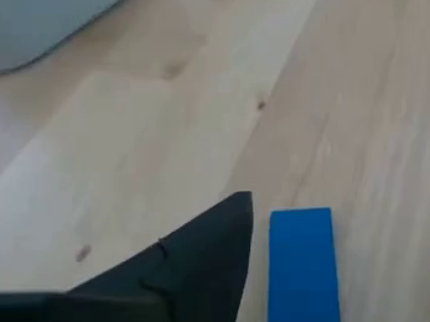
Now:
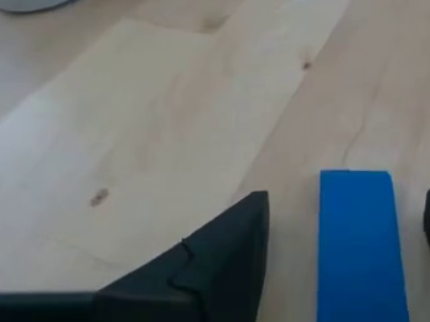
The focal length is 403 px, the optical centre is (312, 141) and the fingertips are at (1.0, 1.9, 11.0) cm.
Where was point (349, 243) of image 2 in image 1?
[296, 281]
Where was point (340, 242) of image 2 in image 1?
[288, 280]
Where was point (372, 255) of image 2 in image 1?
[314, 293]
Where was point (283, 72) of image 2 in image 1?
[239, 115]
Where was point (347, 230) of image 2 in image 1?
[292, 273]
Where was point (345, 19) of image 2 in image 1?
[295, 53]
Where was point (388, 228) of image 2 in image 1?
[328, 265]
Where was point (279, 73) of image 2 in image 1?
[235, 117]
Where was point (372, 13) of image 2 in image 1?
[321, 43]
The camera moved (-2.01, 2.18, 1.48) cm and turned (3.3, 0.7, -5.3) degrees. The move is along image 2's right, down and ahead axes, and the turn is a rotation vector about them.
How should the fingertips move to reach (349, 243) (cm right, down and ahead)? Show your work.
Same point in image 1: (296, 281)
Lens distortion: small
With the camera's turn undone = (296, 281) rotated by (-3.3, -0.7, 5.3) degrees = (276, 305)
Parallax in x = 276 - 349 = -73 px
Pixels from centre = 276 - 312 = -36 px
Depth = (focal length * move right - pixels from centre * move ahead) / parallax = (403 * (-2.01) - (-36) * 1.48) / (-73) = (-810.03 - (-53.28)) / (-73) = -756.75 / (-73) = 10.4 cm
Right of the camera = (x - centre x) * depth / focal length = (349 - 312) * 10.4 / 403 = 1.0 cm
Down from the camera = (y - centre y) * depth / focal length = (243 - 141) * 10.4 / 403 = 2.6 cm
From the fingertips = (right, down, depth) - fingertips = (1.0, 2.6, 10.4) - (1.0, 1.9, 11.0) = (0.0, 0.7, -0.6) cm
Between the fingers? yes
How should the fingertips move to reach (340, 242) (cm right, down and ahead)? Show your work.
Same point in image 1: (288, 280)
Lens distortion: small
With the camera's turn undone = (288, 280) rotated by (-3.3, -0.7, 5.3) degrees = (268, 304)
Parallax in x = 268 - 340 = -72 px
Pixels from centre = 268 - 312 = -44 px
Depth = (focal length * move right - pixels from centre * move ahead) / parallax = (403 * (-2.01) - (-44) * 1.48) / (-72) = (-810.03 - (-65.12)) / (-72) = -744.91 / (-72) = 10.3 cm
Right of the camera = (x - centre x) * depth / focal length = (340 - 312) * 10.3 / 403 = 0.7 cm
Down from the camera = (y - centre y) * depth / focal length = (242 - 141) * 10.3 / 403 = 2.6 cm
From the fingertips = (right, down, depth) - fingertips = (0.7, 2.6, 10.3) - (1.0, 1.9, 11.0) = (-0.3, 0.7, -0.7) cm
Between the fingers? yes
